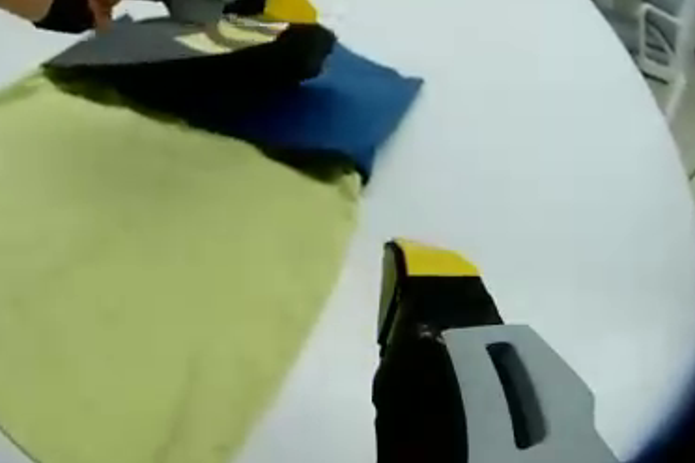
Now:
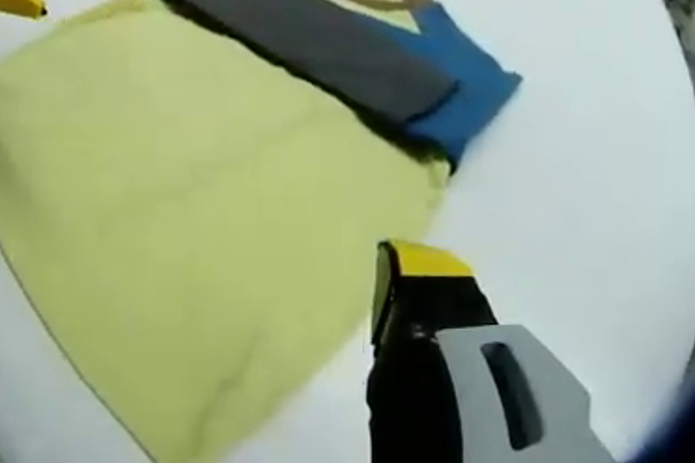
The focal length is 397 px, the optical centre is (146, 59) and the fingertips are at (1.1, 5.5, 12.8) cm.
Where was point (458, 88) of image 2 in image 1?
[358, 104]
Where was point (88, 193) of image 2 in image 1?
[0, 268]
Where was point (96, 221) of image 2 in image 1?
[11, 293]
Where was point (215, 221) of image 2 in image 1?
[129, 276]
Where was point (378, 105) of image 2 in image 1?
[280, 136]
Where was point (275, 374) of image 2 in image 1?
[218, 421]
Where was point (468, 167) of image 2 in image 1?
[380, 175]
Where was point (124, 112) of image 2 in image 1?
[25, 190]
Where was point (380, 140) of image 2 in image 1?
[285, 169]
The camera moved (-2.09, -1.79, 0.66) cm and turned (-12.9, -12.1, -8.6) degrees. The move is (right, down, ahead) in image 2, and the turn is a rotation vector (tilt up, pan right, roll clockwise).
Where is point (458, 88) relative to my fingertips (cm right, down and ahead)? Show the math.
In image 1: (358, 104)
Lens distortion: noticeable, but triangulation still works here
Without the rotation = (358, 104) rotated by (12.9, 12.1, 8.6) degrees = (474, 57)
Disparity in y = 57 − 88 = -31 px
Pixels from centre = 57 − 59 = -2 px
Depth = (focal length × move down − pixels from centre × move ahead) ÷ disparity = (397 × (-1.79) − (-2) × 0.66) ÷ (-31) = (-710.63 − (-1.32)) ÷ (-31) = -709.31 ÷ (-31) = 22.9 cm
Right of the camera ≈ 23.2 cm
Down from the camera ≈ 2.2 cm
Offset = (right, down, depth) − fingertips = (23.2, 2.2, 22.9) − (1.1, 5.5, 12.8) = (22.1, -3.3, 10.1) cm
Between the fingers? no
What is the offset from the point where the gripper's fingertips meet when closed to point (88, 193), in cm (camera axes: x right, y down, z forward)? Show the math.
In image 1: (0, 268)
Lens distortion: too large to triangulate
Depth by eye ≈ 24.2 cm
Right of the camera ≈ -3.7 cm
Down from the camera ≈ 8.6 cm
Offset = (right, down, depth) − fingertips = (-3.7, 8.6, 24.2) − (1.1, 5.5, 12.8) = (-4.8, 3.1, 11.4) cm
Between the fingers? no
